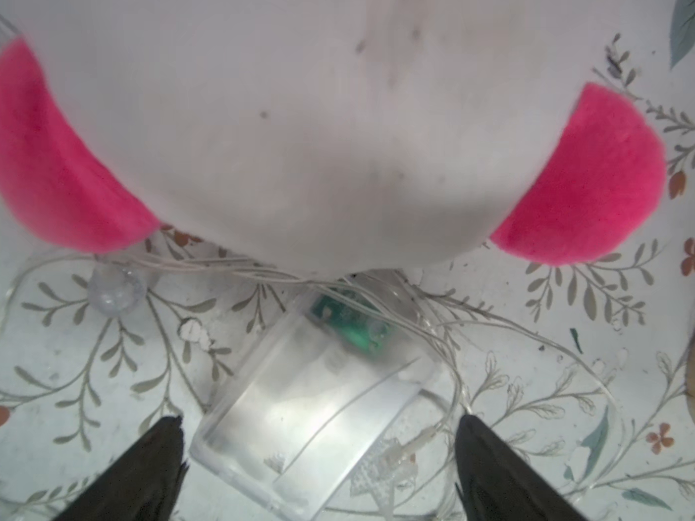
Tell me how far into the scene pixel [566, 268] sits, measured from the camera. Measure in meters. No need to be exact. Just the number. 0.13
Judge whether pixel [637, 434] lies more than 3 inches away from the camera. yes
